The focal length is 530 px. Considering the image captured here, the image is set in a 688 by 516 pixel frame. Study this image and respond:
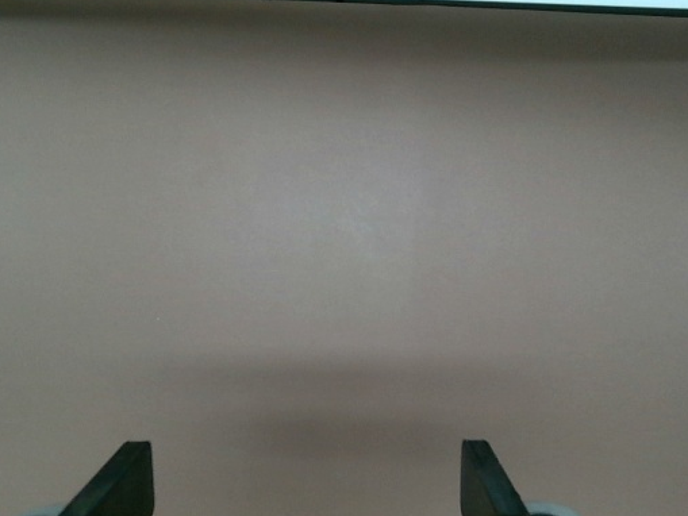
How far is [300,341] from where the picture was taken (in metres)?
0.559

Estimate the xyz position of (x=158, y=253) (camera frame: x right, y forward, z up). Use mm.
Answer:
(-200, 563, 5)

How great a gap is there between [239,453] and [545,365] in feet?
1.108

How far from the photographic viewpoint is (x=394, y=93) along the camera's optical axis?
1.857 feet

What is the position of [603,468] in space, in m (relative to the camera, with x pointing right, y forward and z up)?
(0.275, 0.554, -0.222)

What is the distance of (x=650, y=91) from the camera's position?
565 mm

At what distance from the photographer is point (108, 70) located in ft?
1.864

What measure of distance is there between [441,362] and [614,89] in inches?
13.79

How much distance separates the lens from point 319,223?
0.563 metres

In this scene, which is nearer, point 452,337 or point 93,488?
point 93,488

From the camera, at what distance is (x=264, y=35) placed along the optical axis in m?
0.569

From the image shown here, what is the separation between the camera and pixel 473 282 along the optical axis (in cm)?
56.0

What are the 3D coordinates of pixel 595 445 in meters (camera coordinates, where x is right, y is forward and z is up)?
(0.266, 0.554, -0.198)

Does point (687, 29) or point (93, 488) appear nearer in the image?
point (93, 488)

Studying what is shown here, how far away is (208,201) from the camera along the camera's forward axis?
1.849 ft

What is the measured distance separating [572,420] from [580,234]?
19.9 centimetres

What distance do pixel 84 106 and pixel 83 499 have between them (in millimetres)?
549

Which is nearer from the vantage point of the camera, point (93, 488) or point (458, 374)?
point (93, 488)

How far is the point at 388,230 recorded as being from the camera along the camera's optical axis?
1.844 ft

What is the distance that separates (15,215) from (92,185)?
0.091m

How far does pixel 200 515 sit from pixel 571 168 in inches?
21.37
